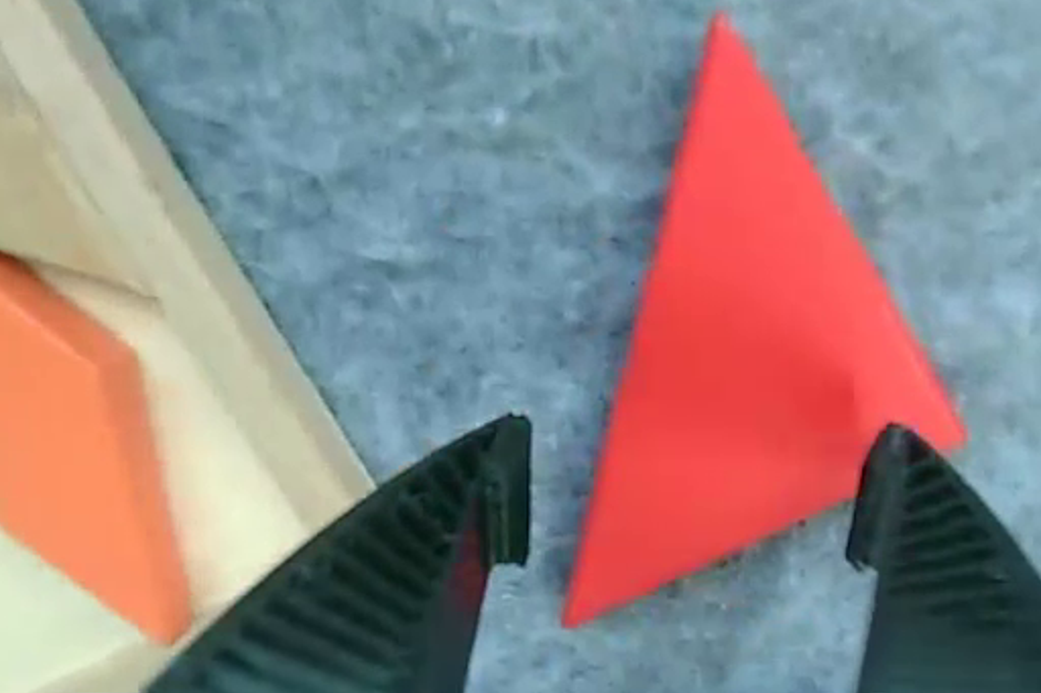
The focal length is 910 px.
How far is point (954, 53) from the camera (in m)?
0.12
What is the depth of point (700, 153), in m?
0.12
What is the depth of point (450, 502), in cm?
10.5
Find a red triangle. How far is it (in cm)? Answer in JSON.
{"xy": [775, 352], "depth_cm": 12.6}
